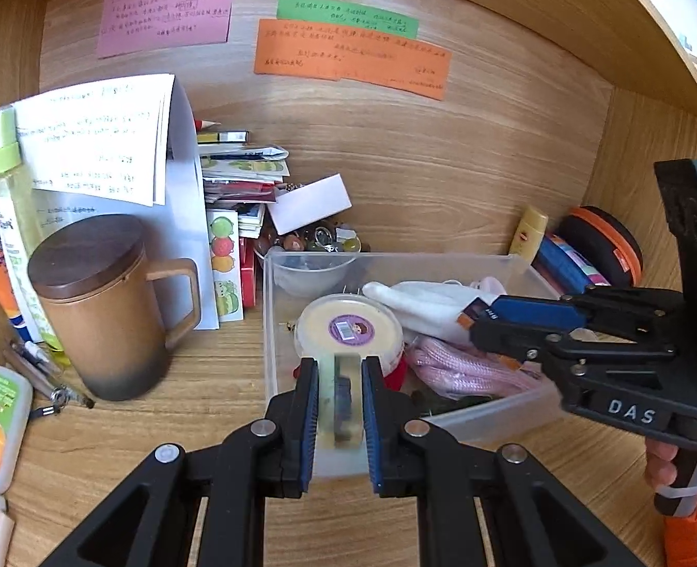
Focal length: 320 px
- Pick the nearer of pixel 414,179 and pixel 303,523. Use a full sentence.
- Of pixel 414,179 and pixel 303,523, nearest the camera position is pixel 303,523.
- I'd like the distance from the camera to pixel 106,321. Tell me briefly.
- Looking through the camera, pixel 106,321 is about 14.9 cm away.
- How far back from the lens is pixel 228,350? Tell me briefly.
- The distance between the lens and pixel 228,350 is 25.2 cm.
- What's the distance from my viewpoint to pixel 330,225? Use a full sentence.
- The distance from the camera to pixel 330,225 comes out to 31.8 cm.
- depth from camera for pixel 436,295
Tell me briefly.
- Pixel 436,295 is at a depth of 21.3 cm.
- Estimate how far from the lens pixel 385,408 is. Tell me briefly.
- The camera sees pixel 385,408 at a depth of 8.9 cm.
